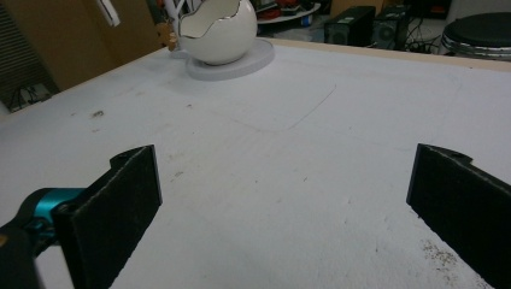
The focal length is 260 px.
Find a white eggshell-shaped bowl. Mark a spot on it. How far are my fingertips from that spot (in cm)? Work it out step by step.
Where the fingertips would meet: pixel (276, 164), depth ≈ 11.2 cm
White eggshell-shaped bowl: pixel (218, 27), depth ≈ 39.0 cm
Ahead = object depth - fingertip depth = 39.0 - 11.2 = 27.8 cm
Right of the fingertips ≈ -6.3 cm
Down from the fingertips ≈ -18.5 cm
Distance = √(ahead² + right² + down²) = √(27.8² + (-6.3)² + (-18.5)²) = 34.0 cm
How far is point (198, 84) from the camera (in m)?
0.436
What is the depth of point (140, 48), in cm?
185.3
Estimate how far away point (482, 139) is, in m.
0.236
